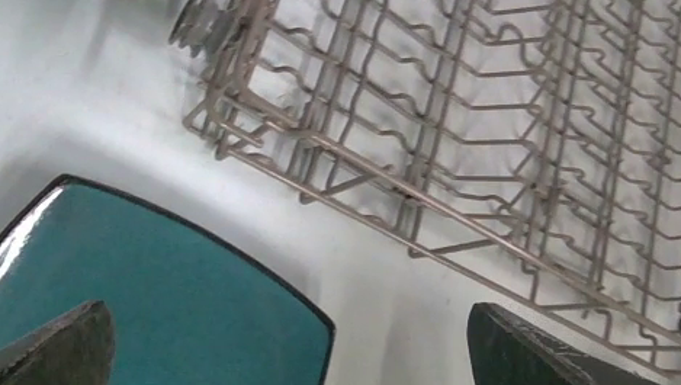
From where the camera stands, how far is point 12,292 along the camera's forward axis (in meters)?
0.267

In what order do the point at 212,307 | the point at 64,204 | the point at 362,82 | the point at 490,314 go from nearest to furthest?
1. the point at 490,314
2. the point at 64,204
3. the point at 212,307
4. the point at 362,82

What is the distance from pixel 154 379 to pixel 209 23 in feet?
0.659

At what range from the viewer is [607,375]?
0.098m

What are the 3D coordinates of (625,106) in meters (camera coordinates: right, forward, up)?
(0.247, 0.570, 0.073)

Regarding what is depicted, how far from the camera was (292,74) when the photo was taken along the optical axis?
38.8cm

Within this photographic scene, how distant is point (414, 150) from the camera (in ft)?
1.407

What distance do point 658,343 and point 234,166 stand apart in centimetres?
40.2

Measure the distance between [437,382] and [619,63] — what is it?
1.140 feet

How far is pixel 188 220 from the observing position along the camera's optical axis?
1.100 feet

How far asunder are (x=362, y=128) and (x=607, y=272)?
0.824ft

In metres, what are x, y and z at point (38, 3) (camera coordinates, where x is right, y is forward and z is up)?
(-0.154, 0.314, 0.096)

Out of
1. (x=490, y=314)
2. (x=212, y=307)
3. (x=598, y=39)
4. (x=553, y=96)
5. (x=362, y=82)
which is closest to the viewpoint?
(x=490, y=314)

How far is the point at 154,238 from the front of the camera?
30.5cm

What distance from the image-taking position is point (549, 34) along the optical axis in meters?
0.528

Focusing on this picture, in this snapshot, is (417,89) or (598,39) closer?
(417,89)

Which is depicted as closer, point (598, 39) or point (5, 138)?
point (5, 138)

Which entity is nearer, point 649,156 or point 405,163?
point 405,163

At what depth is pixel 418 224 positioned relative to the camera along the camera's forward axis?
0.416 metres

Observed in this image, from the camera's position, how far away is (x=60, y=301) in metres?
0.276

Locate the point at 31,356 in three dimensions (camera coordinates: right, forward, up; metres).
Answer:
(-0.053, 0.101, -0.028)

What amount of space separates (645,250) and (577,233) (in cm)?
8.8

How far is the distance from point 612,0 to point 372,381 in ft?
1.362
